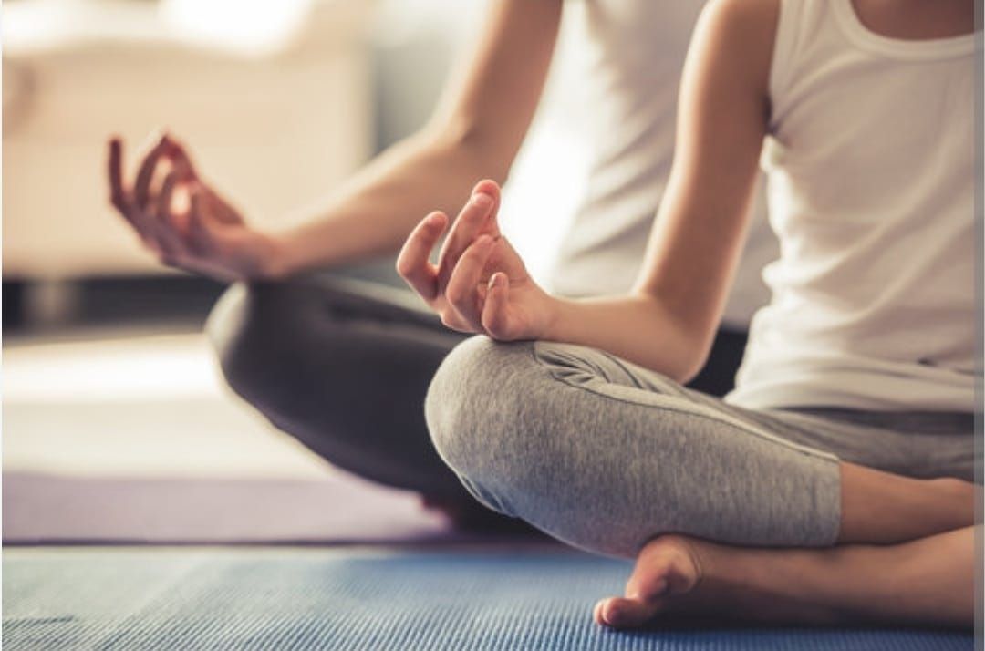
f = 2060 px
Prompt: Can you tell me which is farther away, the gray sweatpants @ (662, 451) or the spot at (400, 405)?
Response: It's the spot at (400, 405).

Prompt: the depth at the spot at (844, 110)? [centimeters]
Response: Roughly 140.9 centimeters from the viewpoint.

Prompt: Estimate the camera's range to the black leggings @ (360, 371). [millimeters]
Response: The black leggings @ (360, 371) sits about 1666 millimeters away.

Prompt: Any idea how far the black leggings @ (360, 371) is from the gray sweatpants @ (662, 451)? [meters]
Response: They're about 0.435 meters apart.

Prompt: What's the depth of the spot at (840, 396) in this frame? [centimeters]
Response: About 141.3 centimeters.

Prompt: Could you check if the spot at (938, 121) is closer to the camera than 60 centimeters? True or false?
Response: False

